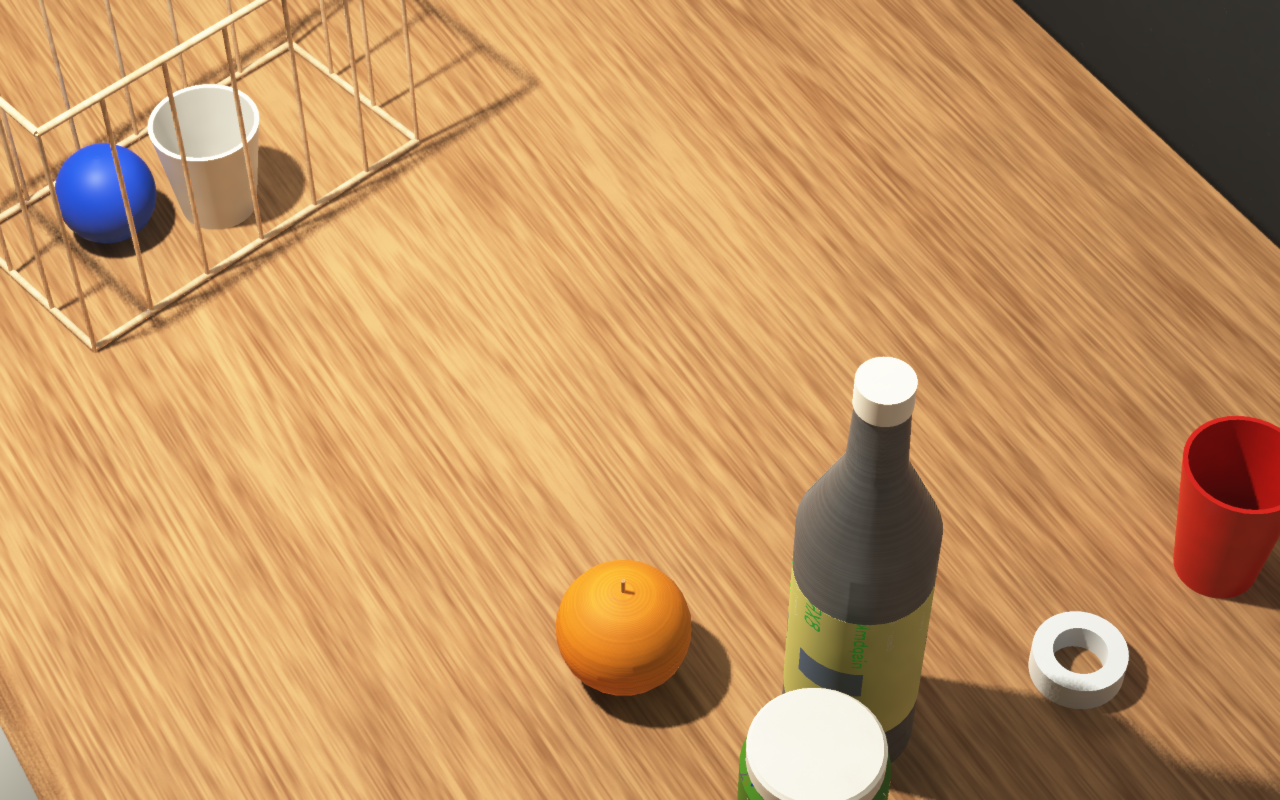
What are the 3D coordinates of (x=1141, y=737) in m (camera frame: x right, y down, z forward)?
(0.287, 0.193, 1.376)

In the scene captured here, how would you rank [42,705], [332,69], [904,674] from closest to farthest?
[904,674] → [42,705] → [332,69]

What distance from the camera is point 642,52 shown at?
1.748 meters

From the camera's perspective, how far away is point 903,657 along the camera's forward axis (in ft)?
4.202

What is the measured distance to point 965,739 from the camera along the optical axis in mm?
1376

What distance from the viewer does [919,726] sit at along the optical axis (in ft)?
4.533

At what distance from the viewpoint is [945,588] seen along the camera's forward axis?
144.3cm

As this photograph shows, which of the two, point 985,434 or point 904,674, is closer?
point 904,674

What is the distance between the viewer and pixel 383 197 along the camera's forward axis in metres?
1.655

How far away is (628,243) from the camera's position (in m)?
1.626

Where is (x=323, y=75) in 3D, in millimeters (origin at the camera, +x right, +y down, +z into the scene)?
(-228, -234, 1734)

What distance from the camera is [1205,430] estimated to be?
4.585ft

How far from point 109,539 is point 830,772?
50.8cm

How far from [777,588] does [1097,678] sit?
0.644 feet

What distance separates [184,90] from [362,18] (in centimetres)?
13.1

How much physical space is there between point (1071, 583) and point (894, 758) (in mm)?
168

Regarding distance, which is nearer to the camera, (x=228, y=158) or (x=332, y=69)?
(x=228, y=158)
